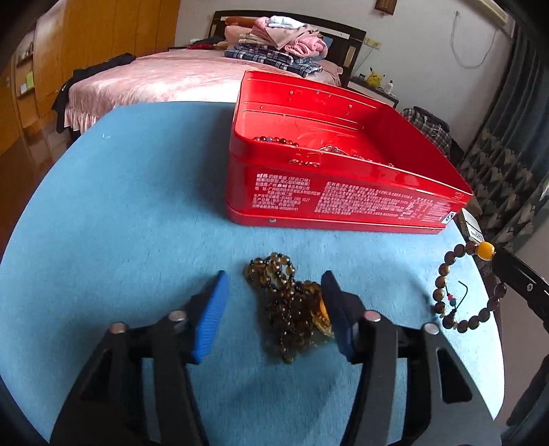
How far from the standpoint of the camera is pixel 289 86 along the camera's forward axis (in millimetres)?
262

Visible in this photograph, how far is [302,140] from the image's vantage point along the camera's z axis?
0.253 metres

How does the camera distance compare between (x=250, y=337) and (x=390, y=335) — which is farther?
(x=250, y=337)

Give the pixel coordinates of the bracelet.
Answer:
[463, 285]

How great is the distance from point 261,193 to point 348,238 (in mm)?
82

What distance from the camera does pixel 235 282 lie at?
12.4 centimetres

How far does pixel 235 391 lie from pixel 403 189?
16.9 centimetres

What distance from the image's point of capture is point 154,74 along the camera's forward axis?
58.5 cm

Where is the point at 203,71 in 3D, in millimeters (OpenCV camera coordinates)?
(-291, -614, 644)

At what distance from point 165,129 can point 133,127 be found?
0.180 ft

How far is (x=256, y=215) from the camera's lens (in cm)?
14.4

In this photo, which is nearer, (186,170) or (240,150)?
(240,150)

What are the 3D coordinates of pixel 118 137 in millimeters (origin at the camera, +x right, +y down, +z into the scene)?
(-204, -113, 199)

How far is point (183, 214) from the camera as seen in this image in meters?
0.147

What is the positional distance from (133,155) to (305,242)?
0.198 meters

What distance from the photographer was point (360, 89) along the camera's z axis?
4.856ft

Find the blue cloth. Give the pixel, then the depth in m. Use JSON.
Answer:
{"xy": [137, 206], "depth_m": 0.143}

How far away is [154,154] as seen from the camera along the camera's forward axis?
18.7cm

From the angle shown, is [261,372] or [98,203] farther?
[98,203]

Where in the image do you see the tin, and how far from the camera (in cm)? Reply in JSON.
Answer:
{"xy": [342, 191], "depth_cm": 13.3}
